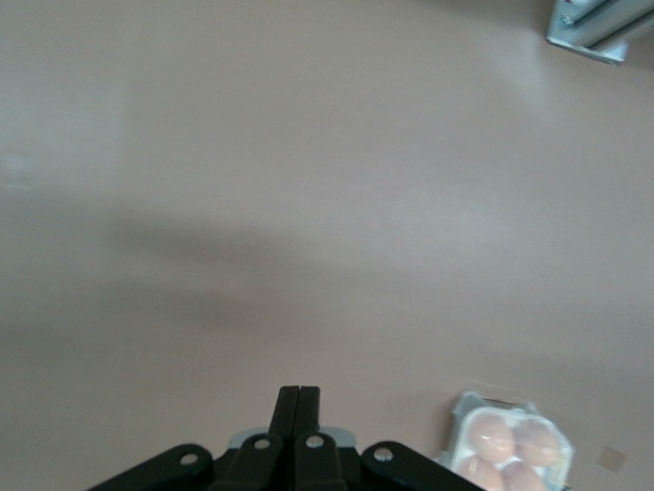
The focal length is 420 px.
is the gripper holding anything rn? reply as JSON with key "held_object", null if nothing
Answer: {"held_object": null}
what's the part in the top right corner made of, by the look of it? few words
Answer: silvery metal, looks like
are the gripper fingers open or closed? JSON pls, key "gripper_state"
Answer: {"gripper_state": "closed"}
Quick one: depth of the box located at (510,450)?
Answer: Approx. 39.4cm
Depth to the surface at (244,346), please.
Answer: Approx. 42.2cm
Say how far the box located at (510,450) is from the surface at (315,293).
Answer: Approx. 24.3cm
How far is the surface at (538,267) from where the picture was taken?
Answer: Approx. 43.7cm
